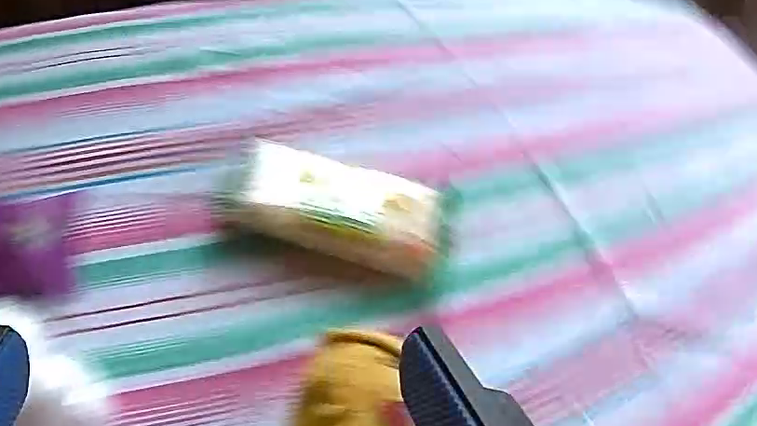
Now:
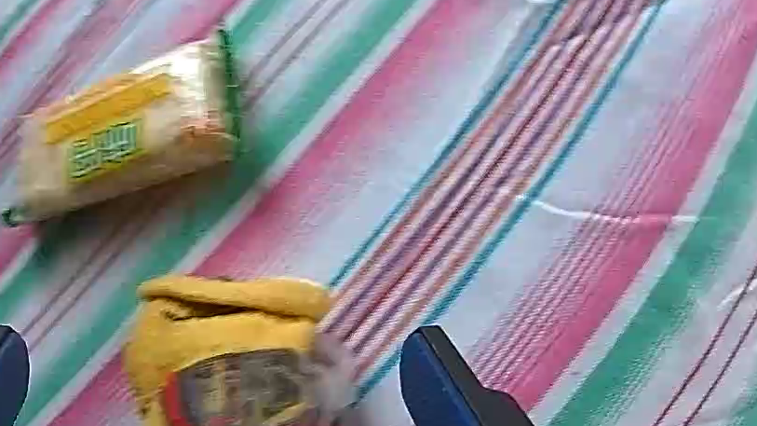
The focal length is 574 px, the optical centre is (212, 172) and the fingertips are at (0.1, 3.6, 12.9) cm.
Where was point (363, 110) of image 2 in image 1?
[511, 305]
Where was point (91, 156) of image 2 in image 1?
[331, 212]
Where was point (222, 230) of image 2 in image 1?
[387, 324]
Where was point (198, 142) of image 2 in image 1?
[411, 257]
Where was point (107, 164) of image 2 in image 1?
[344, 227]
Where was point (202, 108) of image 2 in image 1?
[424, 236]
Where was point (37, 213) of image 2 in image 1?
[238, 217]
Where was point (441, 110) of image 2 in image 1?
[555, 332]
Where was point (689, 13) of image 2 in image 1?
[705, 362]
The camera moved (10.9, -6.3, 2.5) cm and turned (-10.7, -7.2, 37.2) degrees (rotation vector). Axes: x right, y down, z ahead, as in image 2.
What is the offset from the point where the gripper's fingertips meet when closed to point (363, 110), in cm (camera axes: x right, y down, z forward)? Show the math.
Match in image 1: (511, 305)
Lens distortion: too large to triangulate
Estimated depth ≈ 18.8 cm
Right of the camera ≈ 5.1 cm
Down from the camera ≈ -2.1 cm
Offset = (right, down, depth) - fingertips = (5.1, -2.1, 18.8) - (0.1, 3.6, 12.9) = (5.0, -5.7, 5.9) cm
Would the fingertips close on that exact spot? no
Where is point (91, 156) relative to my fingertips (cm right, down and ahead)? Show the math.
Match in image 1: (331, 212)
Lens distortion: small
Without the rotation = (331, 212) rotated by (10.7, 7.2, -37.2) degrees = (372, 3)
Shift in x = 372 - 91 = 281 px
Pixels from centre = 372 - 212 = 160 px
Depth = (focal length · move right - pixels from centre · move ahead) / shift = (574 · 10.9 - 160 · 2.5) / 281 = (6256.6 - 400) / 281 = 5856.6 / 281 = 20.8 cm
Right of the camera = (x - centre x) · depth / focal length = (91 - 212) · 20.8 / 574 = -4.4 cm
Down from the camera = (y - centre y) · depth / focal length = (156 - 172) · 20.8 / 574 = -0.6 cm
Offset = (right, down, depth) - fingertips = (-4.4, -0.6, 20.8) - (0.1, 3.6, 12.9) = (-4.5, -4.2, 7.9) cm
Would the fingertips close on that exact spot? no
